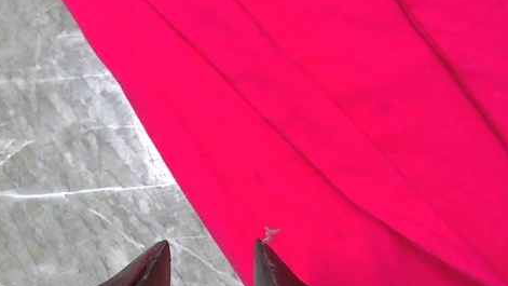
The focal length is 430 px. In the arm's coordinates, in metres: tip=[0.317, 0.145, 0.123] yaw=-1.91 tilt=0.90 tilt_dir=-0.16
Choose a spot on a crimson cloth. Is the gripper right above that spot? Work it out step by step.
Crimson cloth: at (354, 99)
Spot straight below the gripper: (256, 232)
Error right in the picture ≈ 0.056 m
Error up in the picture ≈ 0.076 m
Picture right, in the arm's axes = (cos(yaw), sin(yaw)) = (cos(-1.91), sin(-1.91)) = (-0.333, -0.943)
Picture up, in the arm's axes = (-sin(yaw), cos(yaw)) = (0.943, -0.333)
Move = error right × picture right + error up × picture up = 0.056 × (-0.333, -0.943) + 0.076 × (0.943, -0.333) = (0.053, -0.078) m
Goal = tip + move = (0.317, 0.145) + (0.053, -0.078) = (0.370, 0.067) m
Distance to move = √(0.053² + (-0.078)²) = 0.094 m
Lined up (within 0.02 m)? 0.094 ≥ 0.02, so no
